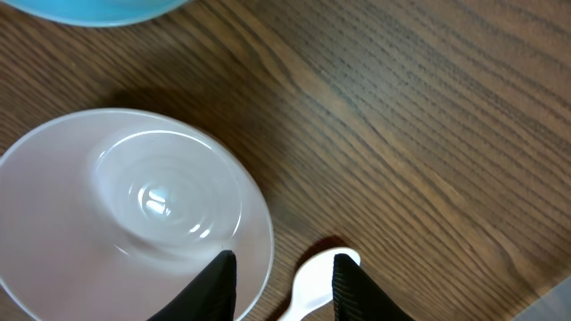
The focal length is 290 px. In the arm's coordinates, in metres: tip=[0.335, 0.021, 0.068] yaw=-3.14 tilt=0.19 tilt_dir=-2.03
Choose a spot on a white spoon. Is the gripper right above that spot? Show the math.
White spoon: at (312, 292)
Where the gripper would land: (274, 181)
Error right in the image ≈ 0.024 m
Error up in the image ≈ -0.073 m
Image right, in the arm's axes = (cos(yaw), sin(yaw)) = (cos(-3.14), sin(-3.14)) = (-1.000, -0.002)
Image up, in the arm's axes = (-sin(yaw), cos(yaw)) = (0.002, -1.000)
Move = error right * image right + error up * image up = 0.024 * (-1.000, -0.002) + (-0.073) * (0.002, -1.000) = (-0.024, 0.073) m
Goal = tip + move = (0.335, 0.021) + (-0.024, 0.073) = (0.311, 0.094) m
Length of the move = sqrt((-0.024)^2 + 0.073^2) = 0.077 m
Lined up (within 0.02 m)? 0.077 >= 0.02, so no
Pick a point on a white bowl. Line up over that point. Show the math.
White bowl: at (98, 264)
Where the gripper would land: (274, 181)
Error right in the image ≈ -0.099 m
Error up in the image ≈ -0.043 m
Image right, in the arm's axes = (cos(yaw), sin(yaw)) = (cos(-3.14), sin(-3.14)) = (-1.000, -0.002)
Image up, in the arm's axes = (-sin(yaw), cos(yaw)) = (0.002, -1.000)
Move = error right * image right + error up * image up = -0.099 * (-1.000, -0.002) + (-0.043) * (0.002, -1.000) = (0.099, 0.043) m
Goal = tip + move = (0.335, 0.021) + (0.099, 0.043) = (0.434, 0.064) m
Length of the move = sqrt(0.099^2 + 0.043^2) = 0.108 m
Already lined up (within 0.02 m)? 0.108 >= 0.02, so no
